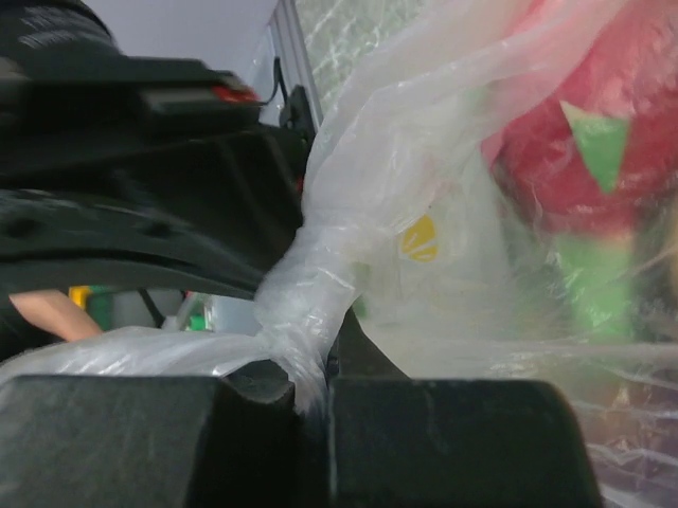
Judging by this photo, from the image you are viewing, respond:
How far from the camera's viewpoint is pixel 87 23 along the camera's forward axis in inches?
5.30

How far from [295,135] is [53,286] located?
425 millimetres

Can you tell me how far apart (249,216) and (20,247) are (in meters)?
0.069

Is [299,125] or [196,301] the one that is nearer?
[299,125]

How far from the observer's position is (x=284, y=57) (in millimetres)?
626

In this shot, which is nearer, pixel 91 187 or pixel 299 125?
pixel 91 187

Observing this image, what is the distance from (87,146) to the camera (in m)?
0.112

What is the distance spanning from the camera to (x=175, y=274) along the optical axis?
144 millimetres

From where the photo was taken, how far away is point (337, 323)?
111 mm

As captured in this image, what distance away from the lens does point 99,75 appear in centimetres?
11.4

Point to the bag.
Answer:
(319, 275)

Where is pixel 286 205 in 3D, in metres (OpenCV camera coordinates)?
(-0.025, -0.019, 0.170)

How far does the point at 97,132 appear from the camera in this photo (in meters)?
0.117

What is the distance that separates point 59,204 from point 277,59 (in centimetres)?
61.3

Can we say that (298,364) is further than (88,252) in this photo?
No

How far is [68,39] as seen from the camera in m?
0.119

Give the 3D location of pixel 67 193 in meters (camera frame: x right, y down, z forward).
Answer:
(-0.071, -0.015, 0.105)

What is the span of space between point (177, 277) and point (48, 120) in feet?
0.198
